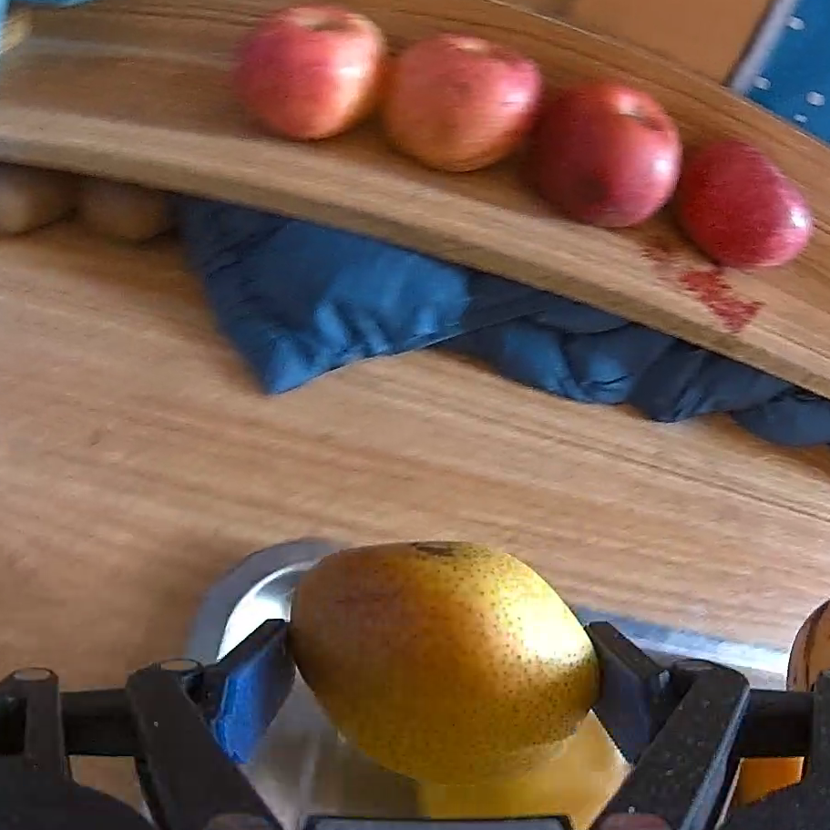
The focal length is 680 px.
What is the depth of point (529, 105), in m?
0.250
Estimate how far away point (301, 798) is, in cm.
18.6
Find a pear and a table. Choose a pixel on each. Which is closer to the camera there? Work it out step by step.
Pear: at (445, 660), depth ~ 11.4 cm
Table: at (67, 432), depth ~ 23.2 cm
Comparison: 11.4 < 23.2
Answer: pear
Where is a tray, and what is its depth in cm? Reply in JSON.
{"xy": [250, 596], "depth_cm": 20.6}
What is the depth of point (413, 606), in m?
0.118
